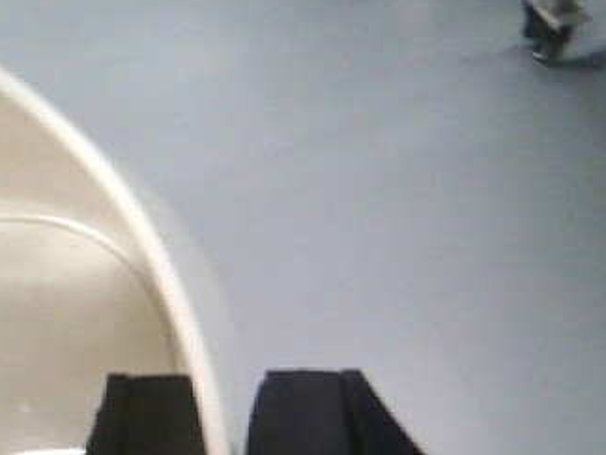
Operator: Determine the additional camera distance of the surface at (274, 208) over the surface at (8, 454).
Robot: 1.17m
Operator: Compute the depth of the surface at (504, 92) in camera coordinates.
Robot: 1.53m
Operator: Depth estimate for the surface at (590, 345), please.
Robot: 1.26m
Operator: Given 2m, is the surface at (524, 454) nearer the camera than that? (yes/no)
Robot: yes
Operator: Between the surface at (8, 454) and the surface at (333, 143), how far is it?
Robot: 1.27m
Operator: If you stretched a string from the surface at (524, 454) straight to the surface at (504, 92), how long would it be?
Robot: 0.62m
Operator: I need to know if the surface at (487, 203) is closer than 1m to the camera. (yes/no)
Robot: no
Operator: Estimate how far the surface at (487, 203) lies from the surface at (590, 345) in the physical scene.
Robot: 0.25m
